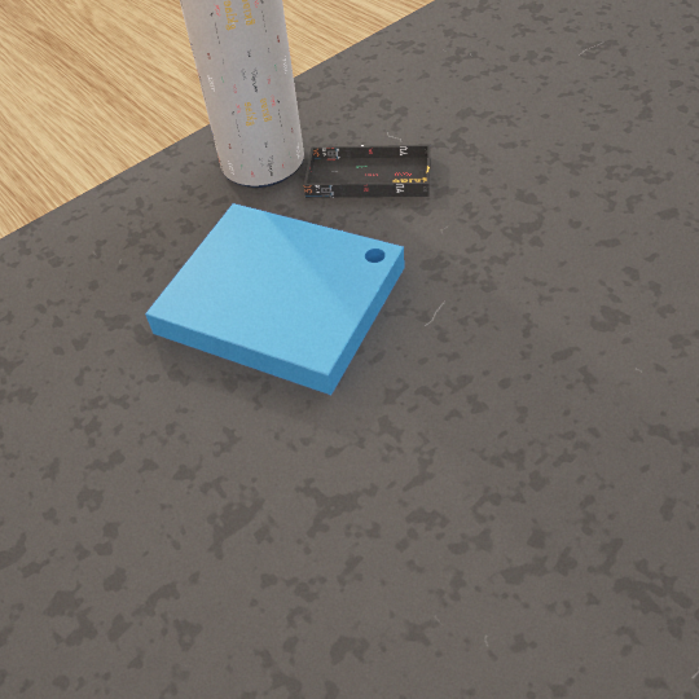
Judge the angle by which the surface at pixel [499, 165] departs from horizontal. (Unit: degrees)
0
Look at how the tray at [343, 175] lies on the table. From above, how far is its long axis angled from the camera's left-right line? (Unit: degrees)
5
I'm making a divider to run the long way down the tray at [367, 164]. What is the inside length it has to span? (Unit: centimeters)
7.0
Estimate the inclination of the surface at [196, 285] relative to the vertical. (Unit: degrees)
90
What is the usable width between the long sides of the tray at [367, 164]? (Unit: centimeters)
3.3
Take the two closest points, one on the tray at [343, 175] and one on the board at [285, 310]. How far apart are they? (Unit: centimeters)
3.4
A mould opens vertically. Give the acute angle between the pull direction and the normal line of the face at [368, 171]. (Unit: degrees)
0
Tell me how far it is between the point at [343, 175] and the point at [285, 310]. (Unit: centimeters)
12.5
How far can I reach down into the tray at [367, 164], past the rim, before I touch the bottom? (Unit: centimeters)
0.8
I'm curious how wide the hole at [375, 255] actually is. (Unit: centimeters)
1.1
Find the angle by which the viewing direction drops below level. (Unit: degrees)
51
